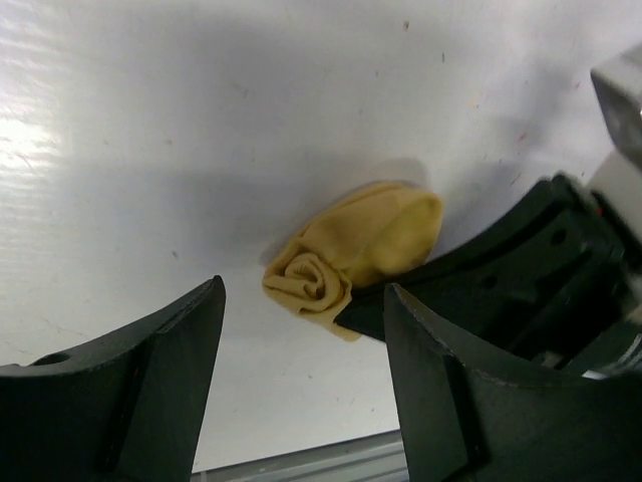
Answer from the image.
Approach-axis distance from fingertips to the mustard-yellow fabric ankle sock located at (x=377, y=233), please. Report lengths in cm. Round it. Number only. 4
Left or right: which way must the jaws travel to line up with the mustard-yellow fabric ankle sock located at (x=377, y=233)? right
